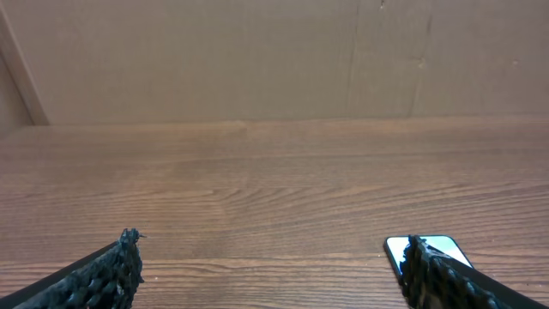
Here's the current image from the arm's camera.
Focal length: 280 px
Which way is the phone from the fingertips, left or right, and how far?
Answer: right 0.182 m
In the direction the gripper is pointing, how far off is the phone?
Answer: ~0.160 m
